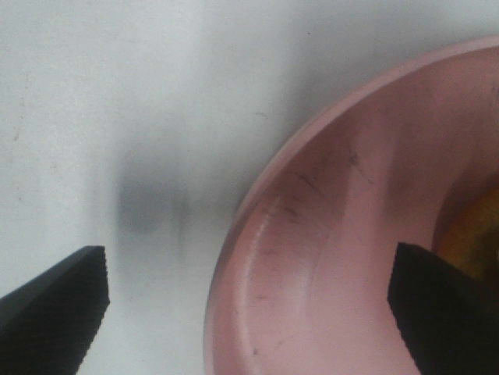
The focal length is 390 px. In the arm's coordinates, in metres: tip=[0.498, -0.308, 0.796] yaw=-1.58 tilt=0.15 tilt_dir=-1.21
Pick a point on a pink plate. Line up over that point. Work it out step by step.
Pink plate: at (376, 175)
Where the gripper would land: (237, 228)
Gap right in the picture ≈ 0.056 m
Gap up in the picture ≈ 0.019 m
Picture right, in the arm's axes = (cos(yaw), sin(yaw)) = (cos(-1.58), sin(-1.58)) = (-0.009, -1.000)
Picture up, in the arm's axes = (-sin(yaw), cos(yaw)) = (1.000, -0.009)
Move = gap right × picture right + gap up × picture up = 0.056 × (-0.009, -1.000) + 0.019 × (1.000, -0.009) = (0.018, -0.056) m
Target = tip + move = (0.498, -0.308) + (0.018, -0.056) = (0.516, -0.364) m
Length of the move = √(0.018² + (-0.056)²) = 0.059 m
Lined up before the move (within 0.02 m)? 0.059 ≥ 0.02, so no
